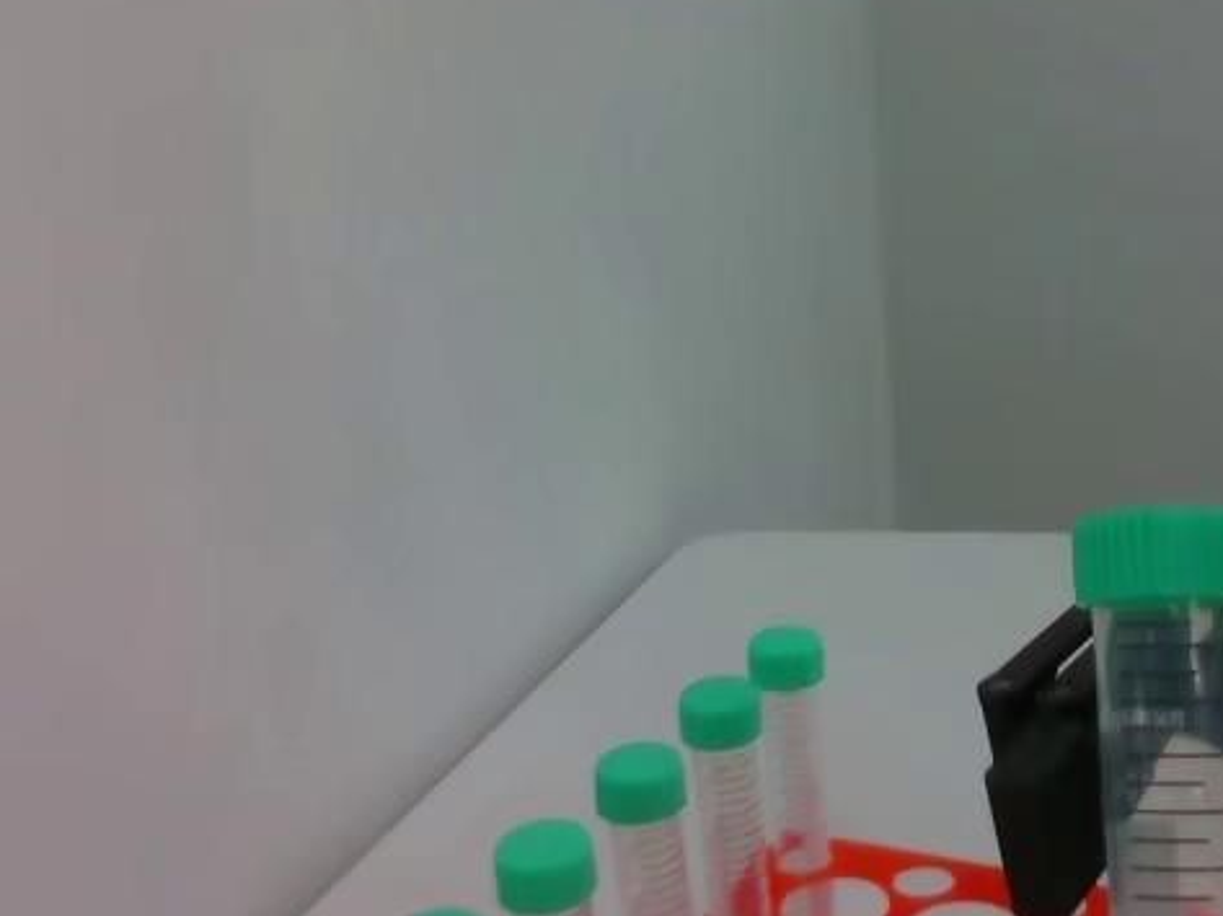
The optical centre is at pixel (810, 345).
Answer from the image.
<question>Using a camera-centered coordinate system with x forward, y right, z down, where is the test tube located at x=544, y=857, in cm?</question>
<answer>31.3, -5.2, 10.1</answer>
